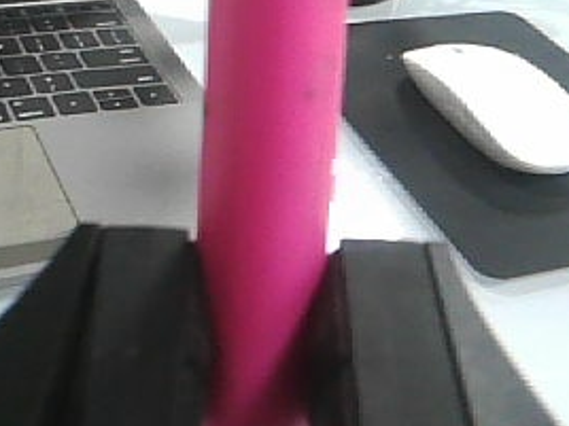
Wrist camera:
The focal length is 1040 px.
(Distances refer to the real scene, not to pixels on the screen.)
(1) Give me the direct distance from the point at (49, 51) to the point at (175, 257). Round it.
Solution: The distance of the point at (49, 51) from the point at (175, 257) is about 40 centimeters.
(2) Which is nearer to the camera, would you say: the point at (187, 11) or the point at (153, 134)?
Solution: Between the point at (187, 11) and the point at (153, 134), the one closer to the camera is the point at (153, 134).
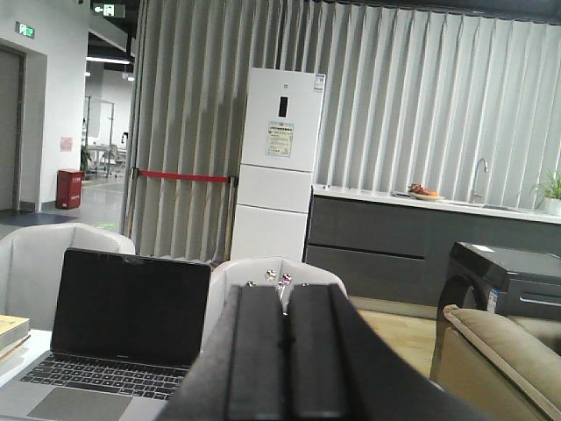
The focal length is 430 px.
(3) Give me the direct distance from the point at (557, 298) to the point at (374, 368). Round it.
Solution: The distance of the point at (557, 298) from the point at (374, 368) is about 201 centimeters.
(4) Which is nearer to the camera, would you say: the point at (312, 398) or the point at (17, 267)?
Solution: Between the point at (312, 398) and the point at (17, 267), the one closer to the camera is the point at (312, 398).
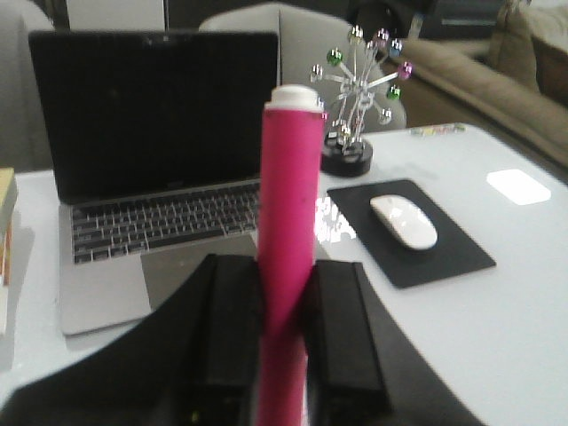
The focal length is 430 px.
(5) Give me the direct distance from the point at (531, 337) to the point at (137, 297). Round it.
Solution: The distance of the point at (531, 337) from the point at (137, 297) is about 44 centimeters.
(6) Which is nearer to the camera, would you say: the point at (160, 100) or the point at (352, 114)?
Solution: Between the point at (160, 100) and the point at (352, 114), the one closer to the camera is the point at (160, 100).
